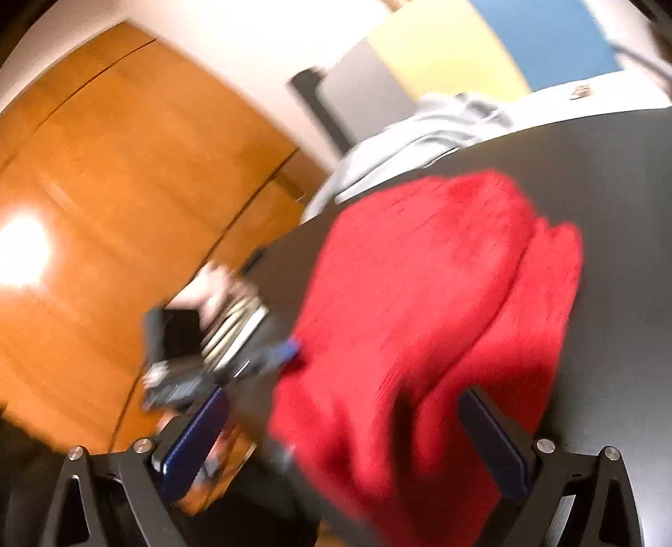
Taking depth into account, what's the distance between pixel (x=294, y=164) and pixel (x=222, y=118), in meters? Leave out the unit. 0.53
Depth estimate for pixel (x=294, y=164), please. (Unit: meters) Leave out the unit. 1.55
camera to pixel (x=232, y=250) distance pls
(Unit: meters) Leave out the unit. 1.27
Compute the norm of the vector from pixel (x=232, y=250) to pixel (x=210, y=82). (Unit: meters) Leave out the unit. 1.13
